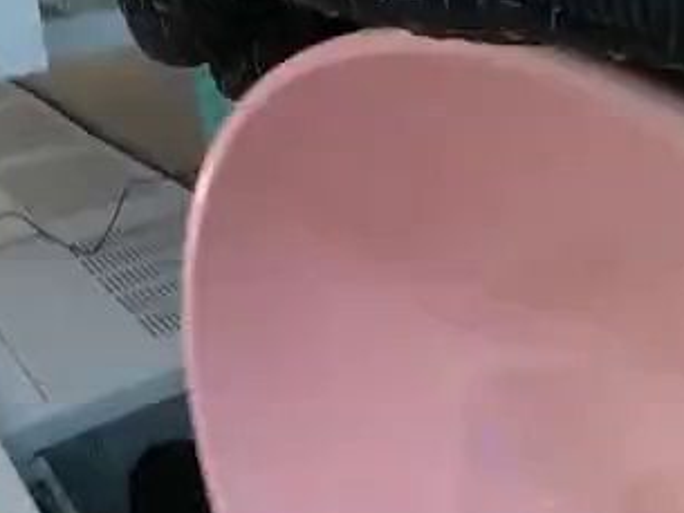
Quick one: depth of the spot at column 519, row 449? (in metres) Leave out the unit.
0.153
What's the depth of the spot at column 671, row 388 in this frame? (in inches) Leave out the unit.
5.3
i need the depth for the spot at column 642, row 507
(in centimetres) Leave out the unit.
14.6
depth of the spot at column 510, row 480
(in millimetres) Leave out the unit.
155
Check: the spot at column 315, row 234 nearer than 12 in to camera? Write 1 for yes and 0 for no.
1
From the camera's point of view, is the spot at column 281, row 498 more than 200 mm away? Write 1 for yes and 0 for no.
0
